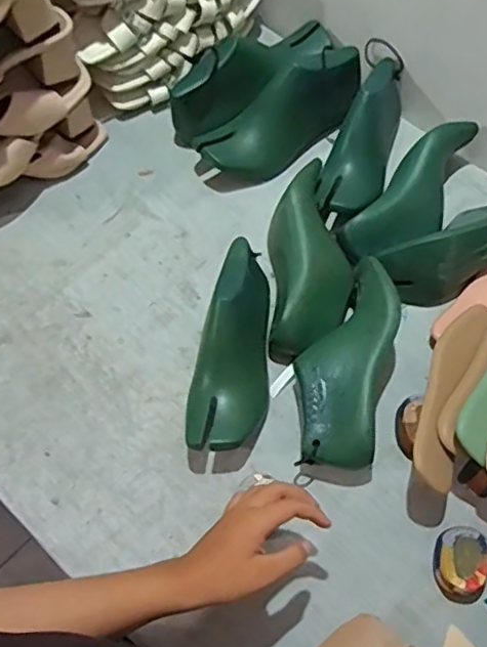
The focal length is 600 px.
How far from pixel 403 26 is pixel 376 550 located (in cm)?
60.6

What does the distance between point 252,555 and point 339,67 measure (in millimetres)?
588

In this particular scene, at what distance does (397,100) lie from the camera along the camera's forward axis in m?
0.781

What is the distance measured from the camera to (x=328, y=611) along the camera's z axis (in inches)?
21.25

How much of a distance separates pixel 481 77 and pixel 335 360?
38.0 cm

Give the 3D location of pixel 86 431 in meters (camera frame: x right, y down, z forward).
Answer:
(-0.165, 0.117, 0.646)

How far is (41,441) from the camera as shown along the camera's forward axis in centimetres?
64.5

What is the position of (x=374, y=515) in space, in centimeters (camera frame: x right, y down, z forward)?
(13.2, 19.5, 58.1)

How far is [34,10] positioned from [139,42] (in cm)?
15.7

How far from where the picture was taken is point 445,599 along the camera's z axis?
53.7 cm

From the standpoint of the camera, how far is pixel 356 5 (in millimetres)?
773

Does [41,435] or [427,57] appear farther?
[427,57]

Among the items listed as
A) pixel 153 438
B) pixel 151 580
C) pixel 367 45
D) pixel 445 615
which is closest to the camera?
pixel 151 580

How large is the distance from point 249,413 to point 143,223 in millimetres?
297

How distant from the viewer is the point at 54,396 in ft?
2.202

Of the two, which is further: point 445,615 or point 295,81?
point 295,81

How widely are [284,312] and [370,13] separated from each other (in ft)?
1.305

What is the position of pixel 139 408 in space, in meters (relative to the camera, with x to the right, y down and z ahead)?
(-0.110, 0.094, 0.652)

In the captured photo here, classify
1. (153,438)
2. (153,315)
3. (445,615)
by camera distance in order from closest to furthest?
(445,615) → (153,438) → (153,315)

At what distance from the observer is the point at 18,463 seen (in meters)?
0.631

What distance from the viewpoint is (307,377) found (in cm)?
60.8

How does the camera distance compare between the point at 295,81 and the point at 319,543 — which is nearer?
the point at 319,543

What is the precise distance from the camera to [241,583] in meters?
0.448
